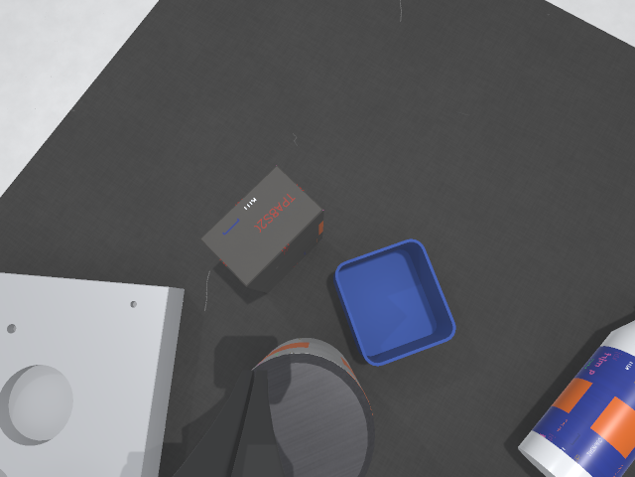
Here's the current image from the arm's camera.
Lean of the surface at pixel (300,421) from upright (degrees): 90
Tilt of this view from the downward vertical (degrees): 10
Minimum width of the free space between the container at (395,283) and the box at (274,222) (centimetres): 2.6
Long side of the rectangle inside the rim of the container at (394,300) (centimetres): 6.9
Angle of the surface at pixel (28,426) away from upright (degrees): 90
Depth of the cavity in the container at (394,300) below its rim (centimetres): 3.7
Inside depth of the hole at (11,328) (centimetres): 0.6
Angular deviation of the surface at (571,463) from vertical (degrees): 62
